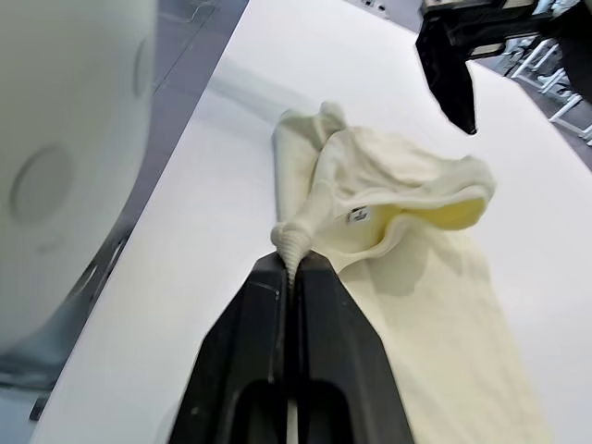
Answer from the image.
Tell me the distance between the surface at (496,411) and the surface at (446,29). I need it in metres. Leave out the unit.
0.255
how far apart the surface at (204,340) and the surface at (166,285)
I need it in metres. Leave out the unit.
0.105
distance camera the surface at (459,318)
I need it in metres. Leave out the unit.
0.212
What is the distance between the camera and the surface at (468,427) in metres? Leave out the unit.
0.166
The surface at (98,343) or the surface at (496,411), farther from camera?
surface at (496,411)
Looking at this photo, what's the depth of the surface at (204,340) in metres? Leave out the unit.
0.063
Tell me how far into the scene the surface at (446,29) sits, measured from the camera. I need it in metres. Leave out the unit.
0.190
